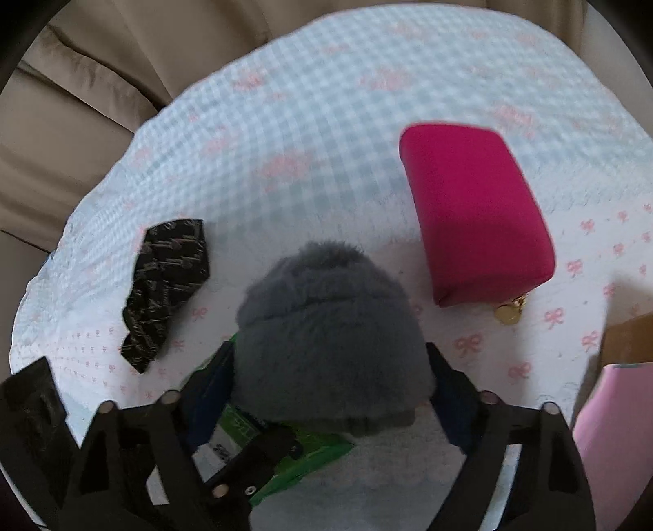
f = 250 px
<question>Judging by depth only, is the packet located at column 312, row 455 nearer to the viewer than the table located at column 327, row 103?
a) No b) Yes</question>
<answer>b</answer>
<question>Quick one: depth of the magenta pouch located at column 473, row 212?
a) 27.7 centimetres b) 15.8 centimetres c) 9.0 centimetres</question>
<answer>c</answer>
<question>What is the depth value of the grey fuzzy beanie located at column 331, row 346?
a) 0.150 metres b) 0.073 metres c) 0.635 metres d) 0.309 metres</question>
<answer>b</answer>
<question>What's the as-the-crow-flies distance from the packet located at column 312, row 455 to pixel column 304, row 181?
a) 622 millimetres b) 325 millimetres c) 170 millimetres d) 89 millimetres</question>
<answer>c</answer>
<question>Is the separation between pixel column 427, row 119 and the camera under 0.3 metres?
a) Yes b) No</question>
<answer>a</answer>
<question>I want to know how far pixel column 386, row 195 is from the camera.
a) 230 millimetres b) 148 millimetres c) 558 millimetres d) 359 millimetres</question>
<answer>b</answer>
